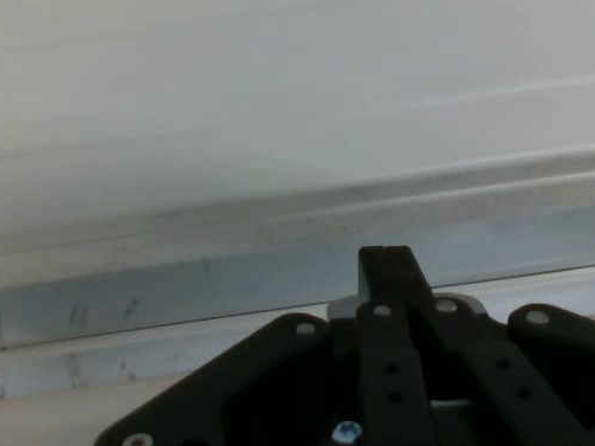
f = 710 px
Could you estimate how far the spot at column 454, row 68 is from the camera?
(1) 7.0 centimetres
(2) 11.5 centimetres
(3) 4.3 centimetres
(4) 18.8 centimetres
4
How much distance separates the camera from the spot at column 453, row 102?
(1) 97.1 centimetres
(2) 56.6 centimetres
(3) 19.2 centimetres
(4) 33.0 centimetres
3
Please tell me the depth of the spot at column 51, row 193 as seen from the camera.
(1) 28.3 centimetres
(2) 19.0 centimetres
2
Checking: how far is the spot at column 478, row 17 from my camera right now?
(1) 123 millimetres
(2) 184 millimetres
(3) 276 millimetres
2
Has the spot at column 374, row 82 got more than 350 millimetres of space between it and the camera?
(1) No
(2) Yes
1
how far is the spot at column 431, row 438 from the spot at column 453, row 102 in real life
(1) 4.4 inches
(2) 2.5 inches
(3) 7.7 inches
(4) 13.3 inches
1
